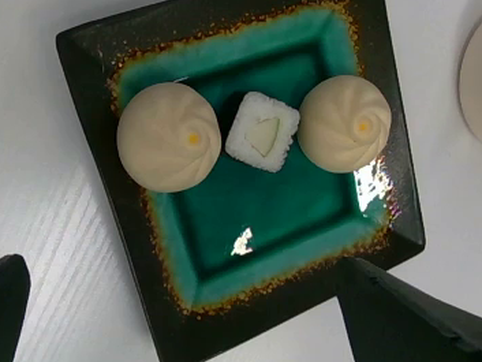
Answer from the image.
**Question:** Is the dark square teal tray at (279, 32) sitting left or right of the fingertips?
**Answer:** Right

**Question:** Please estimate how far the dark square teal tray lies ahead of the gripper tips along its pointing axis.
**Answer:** 20.1 cm

